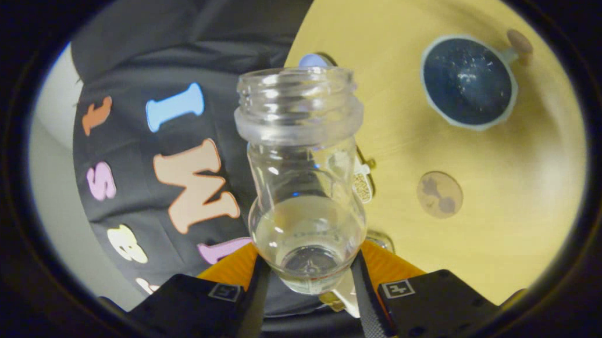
Query: Where in the image can you see the small round cork coaster? Not visible? Then just say none.
Result: <440, 194>
Query: Does the surface at <256, 62> lie farther from the camera than the surface at <469, 220>?
Result: Yes.
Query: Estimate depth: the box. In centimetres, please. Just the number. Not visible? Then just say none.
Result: none
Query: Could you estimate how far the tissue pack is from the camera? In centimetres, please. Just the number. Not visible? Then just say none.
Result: none
Query: Which one is deeper in the image, the surface at <178, 215> or the surface at <394, 265>?
Result: surface at <178, 215>
